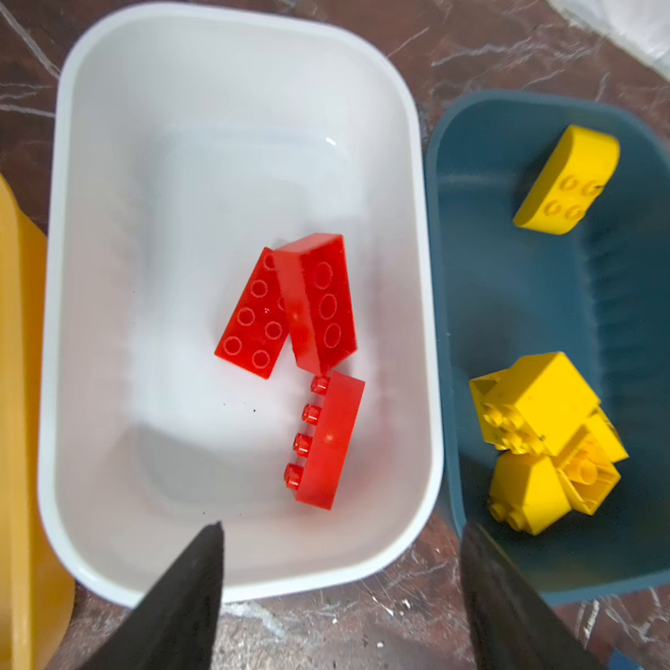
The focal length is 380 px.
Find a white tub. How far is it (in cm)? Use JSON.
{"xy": [239, 135], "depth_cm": 23.3}
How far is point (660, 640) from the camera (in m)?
0.26
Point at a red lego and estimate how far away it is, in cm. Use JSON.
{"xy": [321, 448], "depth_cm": 19.4}
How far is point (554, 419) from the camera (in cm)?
18.6
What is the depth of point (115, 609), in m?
0.19
